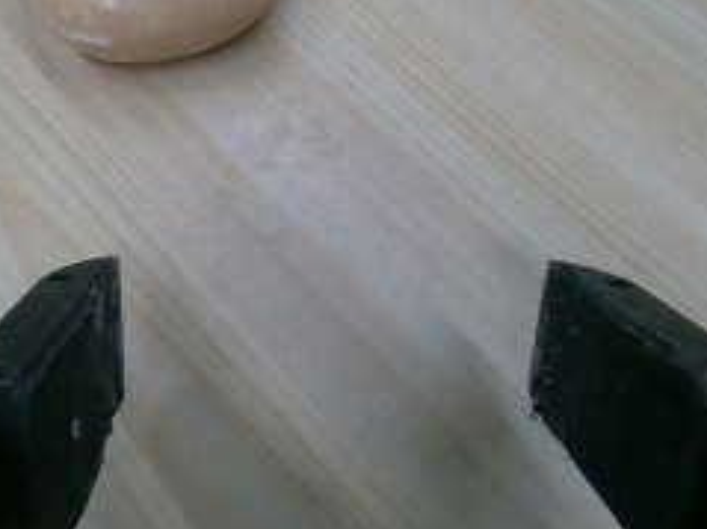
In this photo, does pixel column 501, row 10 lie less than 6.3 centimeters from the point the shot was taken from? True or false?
False.

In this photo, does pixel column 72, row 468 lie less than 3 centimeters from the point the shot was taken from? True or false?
False.

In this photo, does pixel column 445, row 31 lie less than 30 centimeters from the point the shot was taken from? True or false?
True.

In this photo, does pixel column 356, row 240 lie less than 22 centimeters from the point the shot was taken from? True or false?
True.

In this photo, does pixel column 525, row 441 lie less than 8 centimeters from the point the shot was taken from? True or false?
False.

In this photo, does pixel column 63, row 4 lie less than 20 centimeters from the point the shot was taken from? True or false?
True.

